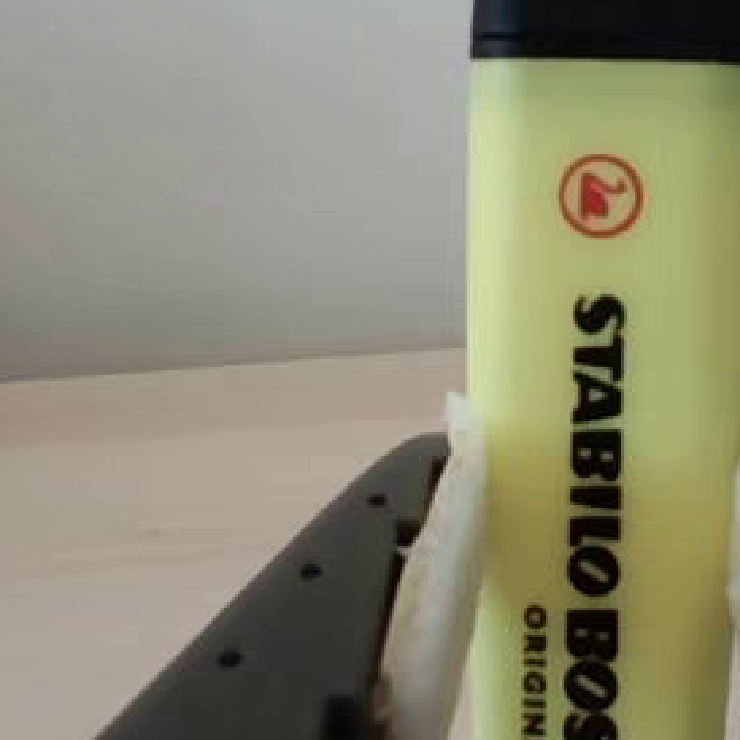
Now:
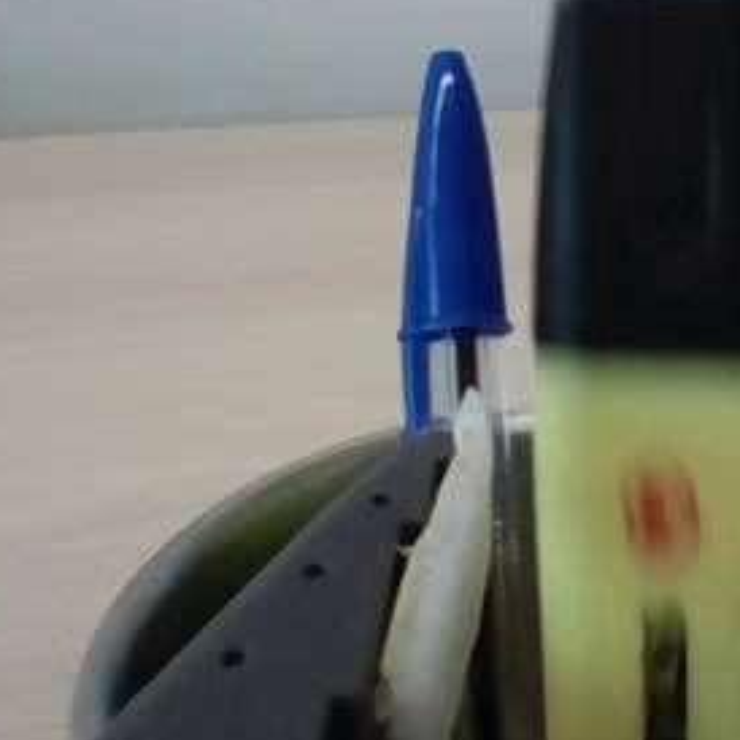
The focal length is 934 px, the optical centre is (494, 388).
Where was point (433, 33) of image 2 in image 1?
hidden
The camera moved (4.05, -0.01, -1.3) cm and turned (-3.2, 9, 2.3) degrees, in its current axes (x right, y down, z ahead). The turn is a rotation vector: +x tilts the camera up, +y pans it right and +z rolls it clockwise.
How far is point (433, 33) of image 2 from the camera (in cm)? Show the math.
In image 1: hidden, so can't triangulate
Depth ≈ 59.4 cm
